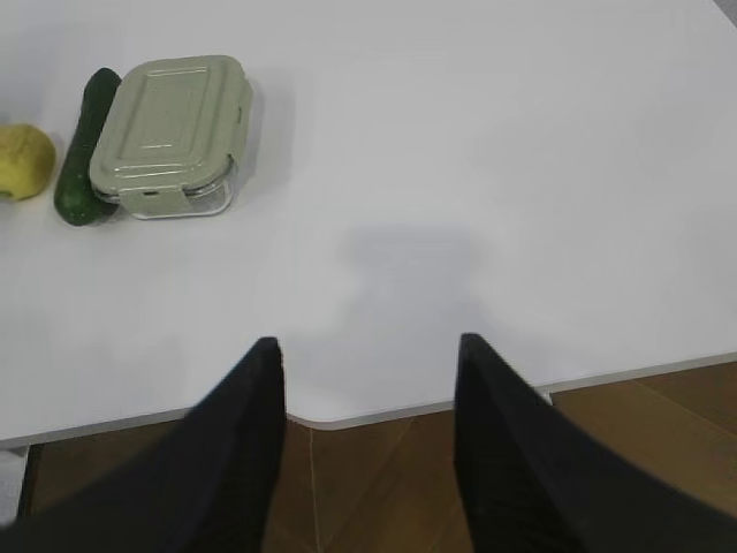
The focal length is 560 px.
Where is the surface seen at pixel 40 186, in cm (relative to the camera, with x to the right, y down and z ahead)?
(-26.9, -5.7, 46.5)

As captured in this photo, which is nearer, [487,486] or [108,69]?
[487,486]

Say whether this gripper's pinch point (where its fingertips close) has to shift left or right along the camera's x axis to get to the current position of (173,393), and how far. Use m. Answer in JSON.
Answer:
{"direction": "left", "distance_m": 0.125}

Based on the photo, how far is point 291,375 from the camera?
362 millimetres

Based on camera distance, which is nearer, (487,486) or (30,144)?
(487,486)

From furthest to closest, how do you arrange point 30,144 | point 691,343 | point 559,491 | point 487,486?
point 30,144
point 691,343
point 487,486
point 559,491

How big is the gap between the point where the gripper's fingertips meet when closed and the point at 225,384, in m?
0.035

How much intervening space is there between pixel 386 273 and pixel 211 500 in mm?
332

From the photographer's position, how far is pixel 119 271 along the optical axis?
16.54 inches

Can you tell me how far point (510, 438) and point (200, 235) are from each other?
0.384m

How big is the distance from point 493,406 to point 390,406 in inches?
10.44

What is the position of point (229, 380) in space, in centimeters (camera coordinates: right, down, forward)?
(-2.4, 2.1, 9.7)

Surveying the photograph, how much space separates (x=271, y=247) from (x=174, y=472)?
0.353m

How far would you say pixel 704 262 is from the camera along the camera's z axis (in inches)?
14.97

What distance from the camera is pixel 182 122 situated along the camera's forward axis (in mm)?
415

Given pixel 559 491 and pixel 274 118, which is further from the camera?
pixel 274 118

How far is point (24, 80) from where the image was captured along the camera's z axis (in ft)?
1.834

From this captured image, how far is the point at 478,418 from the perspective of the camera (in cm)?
9.7

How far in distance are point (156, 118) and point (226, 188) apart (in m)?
0.076

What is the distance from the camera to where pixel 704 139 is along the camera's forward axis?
439 millimetres

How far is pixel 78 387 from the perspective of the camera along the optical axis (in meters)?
0.371

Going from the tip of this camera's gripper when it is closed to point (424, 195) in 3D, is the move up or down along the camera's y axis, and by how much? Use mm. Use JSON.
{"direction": "up", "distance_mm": 72}

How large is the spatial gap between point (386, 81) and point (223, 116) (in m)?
0.162

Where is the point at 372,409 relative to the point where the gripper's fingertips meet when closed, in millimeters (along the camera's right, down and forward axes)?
(2, 68, 223)

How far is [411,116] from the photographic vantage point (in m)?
0.482

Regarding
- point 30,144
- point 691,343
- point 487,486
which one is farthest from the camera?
point 30,144

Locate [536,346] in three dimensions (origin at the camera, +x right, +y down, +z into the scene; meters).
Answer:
(0.104, 0.057, 0.358)
